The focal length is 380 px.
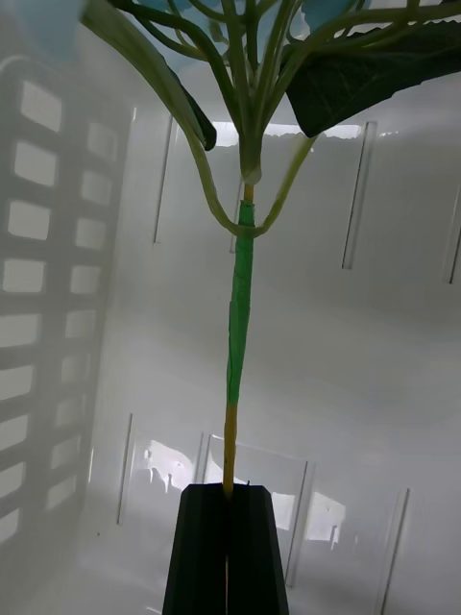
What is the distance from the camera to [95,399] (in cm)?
23.3

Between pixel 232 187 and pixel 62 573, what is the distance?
0.253 meters

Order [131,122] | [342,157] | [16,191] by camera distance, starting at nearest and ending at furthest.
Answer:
[16,191] < [342,157] < [131,122]

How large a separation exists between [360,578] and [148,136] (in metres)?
0.269

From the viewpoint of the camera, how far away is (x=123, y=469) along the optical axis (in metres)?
0.232

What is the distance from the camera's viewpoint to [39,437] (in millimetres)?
197

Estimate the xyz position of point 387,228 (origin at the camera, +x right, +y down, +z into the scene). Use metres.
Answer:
(0.079, -0.039, 0.186)

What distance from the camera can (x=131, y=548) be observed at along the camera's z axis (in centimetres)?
23.3

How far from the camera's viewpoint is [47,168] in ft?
0.576

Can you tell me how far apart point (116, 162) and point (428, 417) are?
8.49 inches

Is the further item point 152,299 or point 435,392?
point 152,299

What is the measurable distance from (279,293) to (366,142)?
0.087 metres

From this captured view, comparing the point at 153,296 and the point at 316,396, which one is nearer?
the point at 316,396

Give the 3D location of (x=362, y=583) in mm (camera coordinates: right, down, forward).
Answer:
(70, 145, 195)

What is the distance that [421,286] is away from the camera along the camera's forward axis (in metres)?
0.182

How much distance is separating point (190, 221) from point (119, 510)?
7.22 inches

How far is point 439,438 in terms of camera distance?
0.601 ft

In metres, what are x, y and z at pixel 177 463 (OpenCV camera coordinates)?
(-0.030, 0.092, 0.222)

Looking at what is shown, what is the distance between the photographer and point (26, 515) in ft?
0.646

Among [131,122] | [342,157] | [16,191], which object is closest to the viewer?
[16,191]

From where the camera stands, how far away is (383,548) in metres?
0.192

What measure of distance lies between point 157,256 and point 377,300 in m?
0.123

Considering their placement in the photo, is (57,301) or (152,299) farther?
(152,299)
